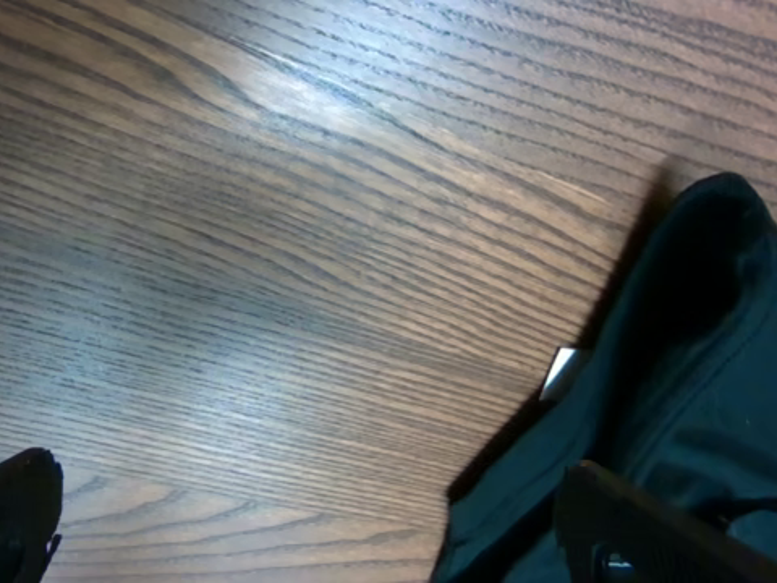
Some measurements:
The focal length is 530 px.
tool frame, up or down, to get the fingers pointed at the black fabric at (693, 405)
Down

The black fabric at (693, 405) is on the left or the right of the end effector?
Right

